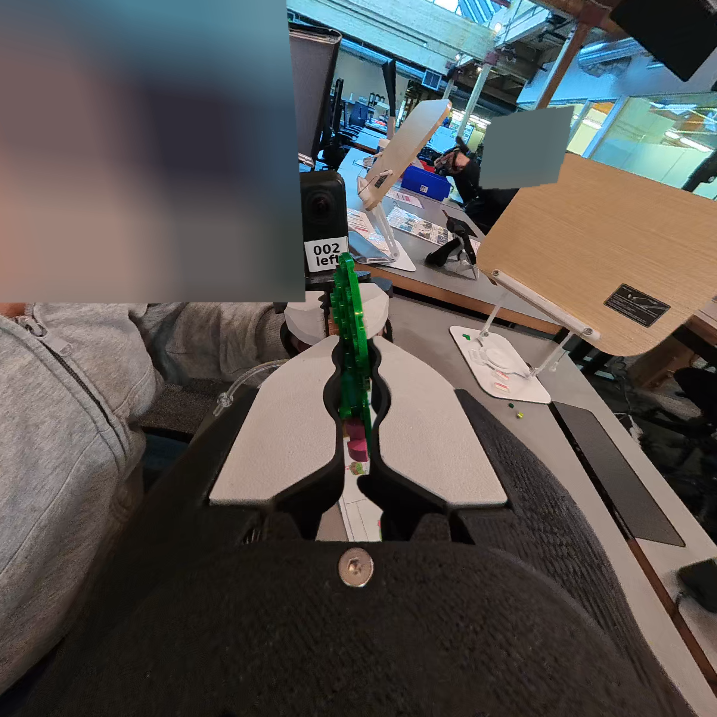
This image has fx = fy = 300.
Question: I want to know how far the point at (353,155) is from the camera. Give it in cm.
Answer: About 214.7 centimeters from the camera.

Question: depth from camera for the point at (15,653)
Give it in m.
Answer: Estimated at 0.191 meters.

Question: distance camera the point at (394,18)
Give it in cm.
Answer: 486.8 centimeters.

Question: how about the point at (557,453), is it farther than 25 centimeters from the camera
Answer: yes

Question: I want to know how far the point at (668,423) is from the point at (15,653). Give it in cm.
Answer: Just about 262.2 centimeters.

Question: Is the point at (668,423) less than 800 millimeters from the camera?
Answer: no

